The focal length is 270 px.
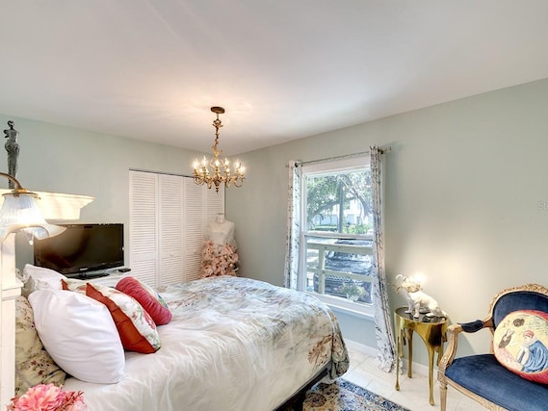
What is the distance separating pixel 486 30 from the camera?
60.3 inches

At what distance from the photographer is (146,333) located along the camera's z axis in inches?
56.3

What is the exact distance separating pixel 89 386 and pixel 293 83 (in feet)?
7.37

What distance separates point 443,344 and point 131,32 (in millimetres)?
3358

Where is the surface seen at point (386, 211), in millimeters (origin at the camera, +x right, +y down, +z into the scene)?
(1209, 64, 2859)

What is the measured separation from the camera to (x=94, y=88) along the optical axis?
223cm

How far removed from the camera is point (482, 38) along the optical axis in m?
1.60

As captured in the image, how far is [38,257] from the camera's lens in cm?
274

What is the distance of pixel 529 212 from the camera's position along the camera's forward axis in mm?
2100

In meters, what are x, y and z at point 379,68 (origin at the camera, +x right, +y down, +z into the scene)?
(0.77, -1.00, 1.94)

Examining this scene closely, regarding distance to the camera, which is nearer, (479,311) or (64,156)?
(479,311)

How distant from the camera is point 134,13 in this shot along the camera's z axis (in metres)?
1.43

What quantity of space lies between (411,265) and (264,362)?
5.86 feet

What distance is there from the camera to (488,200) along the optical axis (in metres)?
2.28

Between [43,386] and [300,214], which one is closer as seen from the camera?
[43,386]

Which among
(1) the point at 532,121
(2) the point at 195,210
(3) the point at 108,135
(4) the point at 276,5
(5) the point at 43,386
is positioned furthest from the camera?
(2) the point at 195,210

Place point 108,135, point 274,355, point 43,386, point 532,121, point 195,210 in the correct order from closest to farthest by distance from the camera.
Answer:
point 43,386 → point 274,355 → point 532,121 → point 108,135 → point 195,210

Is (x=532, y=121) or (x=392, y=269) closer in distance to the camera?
(x=532, y=121)

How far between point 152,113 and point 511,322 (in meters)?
3.51

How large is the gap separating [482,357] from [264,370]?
157cm

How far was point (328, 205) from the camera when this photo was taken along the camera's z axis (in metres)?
3.45

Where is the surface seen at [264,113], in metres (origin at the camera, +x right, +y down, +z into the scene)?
(-0.10, -0.95, 2.74)

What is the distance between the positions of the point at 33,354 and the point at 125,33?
1723 millimetres
